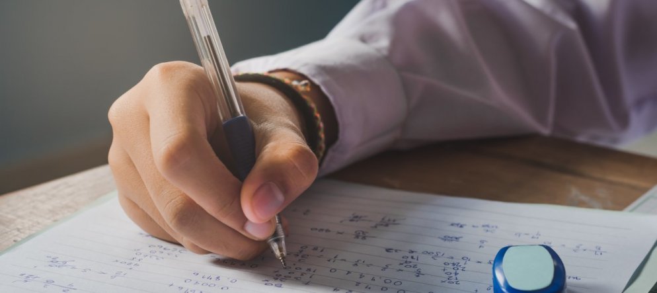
The range from the camera to the blue pen grip at <240, 144> is 390 millimetres.
The distance of the beaded bracelet at <299, 103> from the shirt cuff at <347, 94> is about 37 millimetres.
Of the surface at <338, 225> and the shirt cuff, the shallower in depth is the surface at <338, 225>.
The depth of the beaded bracelet at <299, 103> is 472 millimetres.
The camera depth at the surface at <143, 139> is 413 millimetres.
In camera coordinates, the surface at <414, 14> has a depth of 543 millimetres.
A straight line from the blue pen grip at <240, 144> to the surface at <414, 14> would be 191 millimetres long.
Judging by eye, the surface at <544, 39> is 535 millimetres from the camera.
